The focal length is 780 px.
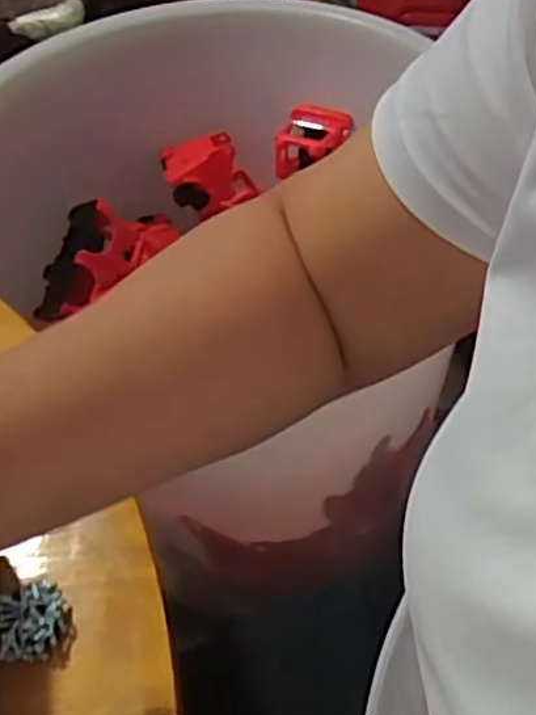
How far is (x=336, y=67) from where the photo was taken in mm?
958

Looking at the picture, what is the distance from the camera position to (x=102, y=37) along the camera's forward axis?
0.903 metres

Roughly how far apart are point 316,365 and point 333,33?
725 millimetres

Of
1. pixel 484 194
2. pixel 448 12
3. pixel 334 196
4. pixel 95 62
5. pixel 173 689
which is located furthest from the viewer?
pixel 448 12

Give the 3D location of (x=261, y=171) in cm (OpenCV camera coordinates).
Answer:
(-0.8, -26.0, 109.9)

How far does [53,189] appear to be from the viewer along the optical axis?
100.9cm

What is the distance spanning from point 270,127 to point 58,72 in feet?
0.926

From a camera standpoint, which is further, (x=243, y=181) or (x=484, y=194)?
(x=243, y=181)

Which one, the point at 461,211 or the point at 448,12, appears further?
the point at 448,12

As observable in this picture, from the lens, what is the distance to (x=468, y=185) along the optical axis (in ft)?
0.735

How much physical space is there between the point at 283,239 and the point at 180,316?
0.206 feet

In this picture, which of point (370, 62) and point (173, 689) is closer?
point (173, 689)

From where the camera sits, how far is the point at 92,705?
0.360 m

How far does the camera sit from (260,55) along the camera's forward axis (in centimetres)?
93.7

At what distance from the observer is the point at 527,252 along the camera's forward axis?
193 mm

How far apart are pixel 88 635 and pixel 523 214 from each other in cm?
29.8

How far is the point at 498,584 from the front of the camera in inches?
7.31

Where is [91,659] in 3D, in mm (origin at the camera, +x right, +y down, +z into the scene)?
(-84, 143, 375)

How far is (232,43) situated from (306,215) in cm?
70.6

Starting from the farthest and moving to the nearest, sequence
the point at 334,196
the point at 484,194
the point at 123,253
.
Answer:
1. the point at 123,253
2. the point at 334,196
3. the point at 484,194

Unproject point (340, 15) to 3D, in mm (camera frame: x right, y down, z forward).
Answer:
(86, -405, 932)

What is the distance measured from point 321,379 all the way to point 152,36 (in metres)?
0.737

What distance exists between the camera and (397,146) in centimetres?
24.6
